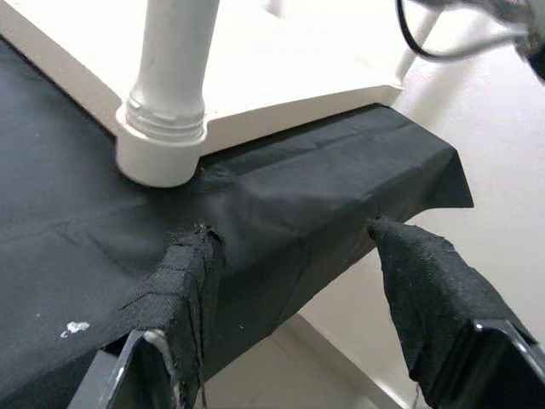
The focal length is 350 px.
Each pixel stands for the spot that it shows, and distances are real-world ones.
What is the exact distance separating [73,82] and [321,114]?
25.6 cm

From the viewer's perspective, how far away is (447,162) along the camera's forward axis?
0.479 m

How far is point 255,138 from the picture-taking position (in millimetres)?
320

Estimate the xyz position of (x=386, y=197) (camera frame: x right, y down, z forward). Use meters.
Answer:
(0.112, -0.006, 0.342)

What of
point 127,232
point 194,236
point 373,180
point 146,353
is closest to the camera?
point 146,353

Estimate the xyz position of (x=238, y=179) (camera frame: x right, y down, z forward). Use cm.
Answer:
(-2.6, -1.8, 26.4)

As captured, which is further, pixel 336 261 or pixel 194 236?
pixel 336 261

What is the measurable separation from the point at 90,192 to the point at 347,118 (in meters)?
0.353

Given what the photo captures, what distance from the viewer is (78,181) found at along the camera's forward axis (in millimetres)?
203

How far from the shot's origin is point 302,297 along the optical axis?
0.283 meters

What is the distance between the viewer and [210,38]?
189mm

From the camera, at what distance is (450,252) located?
0.078m

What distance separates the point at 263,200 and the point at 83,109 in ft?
0.500

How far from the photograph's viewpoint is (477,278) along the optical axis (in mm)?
70

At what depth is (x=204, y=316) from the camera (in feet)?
0.271

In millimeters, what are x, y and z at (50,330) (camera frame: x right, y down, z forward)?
(-88, 50, 137)

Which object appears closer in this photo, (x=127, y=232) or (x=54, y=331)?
(x=54, y=331)

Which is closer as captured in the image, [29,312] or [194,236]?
[194,236]

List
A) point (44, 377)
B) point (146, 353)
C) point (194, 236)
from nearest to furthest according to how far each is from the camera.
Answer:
point (146, 353) → point (194, 236) → point (44, 377)

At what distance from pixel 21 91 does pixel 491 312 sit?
308mm

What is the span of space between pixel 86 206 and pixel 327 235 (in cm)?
16.5

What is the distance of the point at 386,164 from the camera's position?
1.258 feet

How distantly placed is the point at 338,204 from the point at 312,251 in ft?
0.171
